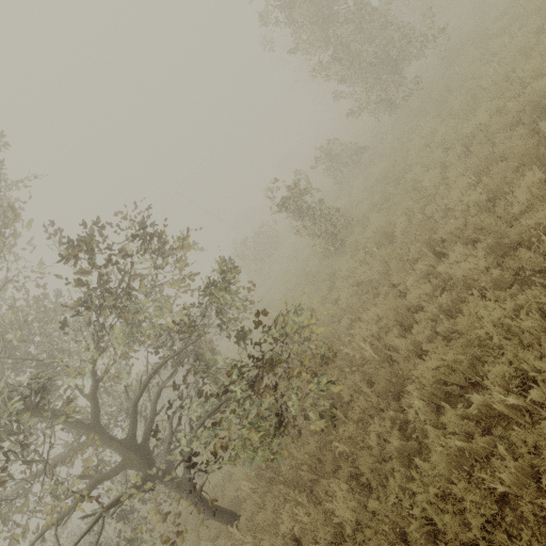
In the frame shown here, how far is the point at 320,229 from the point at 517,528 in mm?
9607

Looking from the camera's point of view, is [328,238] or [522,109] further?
[328,238]

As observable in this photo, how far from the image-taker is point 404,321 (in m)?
6.62

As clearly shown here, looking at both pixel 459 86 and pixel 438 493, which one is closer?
pixel 438 493

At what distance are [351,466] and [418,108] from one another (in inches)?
474

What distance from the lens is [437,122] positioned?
10205 mm

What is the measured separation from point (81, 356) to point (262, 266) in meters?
17.0

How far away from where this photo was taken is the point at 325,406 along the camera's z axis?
5.82 m

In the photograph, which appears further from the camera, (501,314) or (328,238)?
(328,238)

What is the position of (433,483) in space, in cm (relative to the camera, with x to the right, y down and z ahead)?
(188, 248, 406)

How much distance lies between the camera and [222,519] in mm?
6871

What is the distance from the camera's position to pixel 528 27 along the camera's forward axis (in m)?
8.99

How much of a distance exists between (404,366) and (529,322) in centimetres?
193

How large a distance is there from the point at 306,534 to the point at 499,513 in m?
3.18

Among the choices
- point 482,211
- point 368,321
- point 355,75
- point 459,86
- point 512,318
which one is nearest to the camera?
point 512,318

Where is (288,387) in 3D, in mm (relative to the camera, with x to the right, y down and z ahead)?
(236, 1830, 5421)

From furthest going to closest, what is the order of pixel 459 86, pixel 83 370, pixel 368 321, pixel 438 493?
pixel 459 86
pixel 368 321
pixel 83 370
pixel 438 493

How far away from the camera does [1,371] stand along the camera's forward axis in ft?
23.4

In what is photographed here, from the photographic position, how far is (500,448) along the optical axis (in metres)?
3.63

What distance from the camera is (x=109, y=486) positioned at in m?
4.85

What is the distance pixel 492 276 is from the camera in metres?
5.02

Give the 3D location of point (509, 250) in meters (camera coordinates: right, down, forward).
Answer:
(3.58, -0.34, 5.38)
